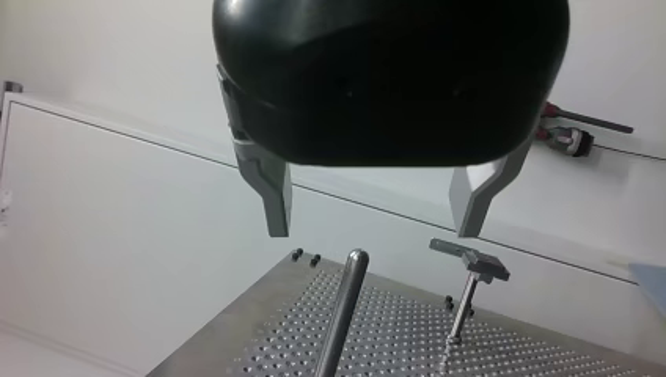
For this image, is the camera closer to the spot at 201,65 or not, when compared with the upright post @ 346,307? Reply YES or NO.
NO
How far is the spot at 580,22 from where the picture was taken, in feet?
about 4.1 feet
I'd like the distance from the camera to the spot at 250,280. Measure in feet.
about 4.2 feet
